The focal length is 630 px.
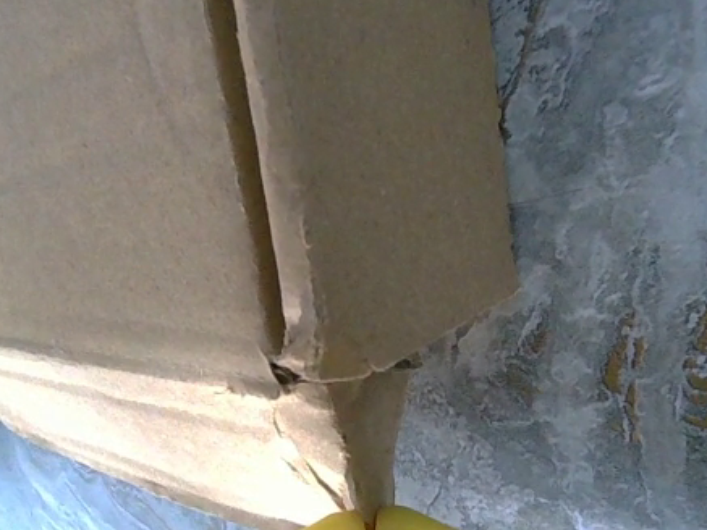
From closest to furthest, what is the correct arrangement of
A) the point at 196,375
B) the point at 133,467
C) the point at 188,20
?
the point at 188,20, the point at 196,375, the point at 133,467

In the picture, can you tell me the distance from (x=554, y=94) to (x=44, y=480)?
0.284m

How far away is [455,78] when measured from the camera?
9.4 centimetres

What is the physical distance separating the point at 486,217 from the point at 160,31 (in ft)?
0.175

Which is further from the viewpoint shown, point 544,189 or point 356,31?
point 544,189

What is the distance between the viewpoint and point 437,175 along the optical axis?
9.1 cm

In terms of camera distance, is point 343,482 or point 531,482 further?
point 531,482

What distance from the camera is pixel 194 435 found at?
113 millimetres

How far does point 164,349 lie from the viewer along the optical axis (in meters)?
0.102

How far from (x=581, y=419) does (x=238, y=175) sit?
0.224ft

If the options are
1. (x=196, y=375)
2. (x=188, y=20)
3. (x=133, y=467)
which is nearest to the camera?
(x=188, y=20)

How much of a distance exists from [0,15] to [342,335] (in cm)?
8.2

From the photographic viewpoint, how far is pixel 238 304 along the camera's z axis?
8.5 centimetres

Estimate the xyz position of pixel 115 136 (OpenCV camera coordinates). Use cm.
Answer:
(-3.5, -1.9, 9.4)

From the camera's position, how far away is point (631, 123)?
90 mm

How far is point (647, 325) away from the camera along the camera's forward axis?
0.307ft

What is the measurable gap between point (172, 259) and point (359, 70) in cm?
3.8

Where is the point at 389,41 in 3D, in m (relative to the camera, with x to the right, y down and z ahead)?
(0.005, -0.029, 0.084)

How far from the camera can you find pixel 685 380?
0.091m

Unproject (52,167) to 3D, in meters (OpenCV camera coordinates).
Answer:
(-0.052, -0.017, 0.110)

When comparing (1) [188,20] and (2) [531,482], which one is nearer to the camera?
(1) [188,20]

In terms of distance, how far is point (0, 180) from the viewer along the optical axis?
126 mm

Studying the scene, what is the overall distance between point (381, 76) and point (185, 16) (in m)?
0.025
